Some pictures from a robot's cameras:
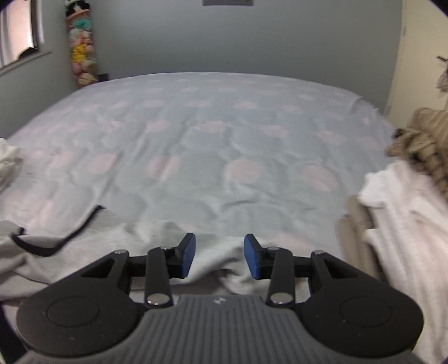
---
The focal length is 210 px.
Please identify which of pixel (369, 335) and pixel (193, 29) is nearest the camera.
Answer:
Closer: pixel (369, 335)
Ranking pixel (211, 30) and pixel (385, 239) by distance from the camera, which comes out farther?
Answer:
Pixel (211, 30) is further away.
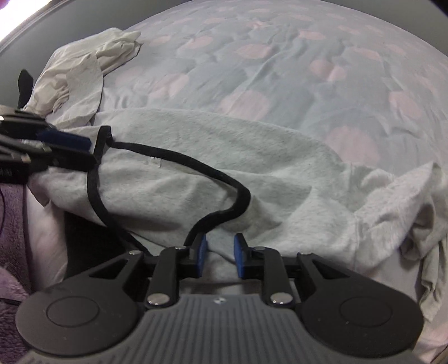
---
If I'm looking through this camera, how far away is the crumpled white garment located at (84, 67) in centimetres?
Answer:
It's about 37.2 cm away.
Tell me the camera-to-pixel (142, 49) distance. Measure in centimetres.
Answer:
45.3 cm from the camera.
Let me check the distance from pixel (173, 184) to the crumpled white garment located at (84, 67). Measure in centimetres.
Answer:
~46.6 cm
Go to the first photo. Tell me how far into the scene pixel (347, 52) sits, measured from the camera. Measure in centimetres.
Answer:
Around 125.4 cm.
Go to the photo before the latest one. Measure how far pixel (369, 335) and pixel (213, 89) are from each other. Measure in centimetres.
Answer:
Straight line: 80.5 cm.
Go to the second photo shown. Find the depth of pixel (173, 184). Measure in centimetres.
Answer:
17.0 cm.
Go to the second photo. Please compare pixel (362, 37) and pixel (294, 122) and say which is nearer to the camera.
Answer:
The closer one is pixel (294, 122).
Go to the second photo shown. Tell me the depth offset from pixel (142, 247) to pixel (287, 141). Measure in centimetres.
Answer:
Something like 4.5 cm.
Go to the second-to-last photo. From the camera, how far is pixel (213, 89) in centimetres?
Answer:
Roughly 72.7 cm from the viewpoint.
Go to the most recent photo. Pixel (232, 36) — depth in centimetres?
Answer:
About 39.0 cm.
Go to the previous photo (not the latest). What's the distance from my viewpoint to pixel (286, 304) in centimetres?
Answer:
That's 5.3 cm.
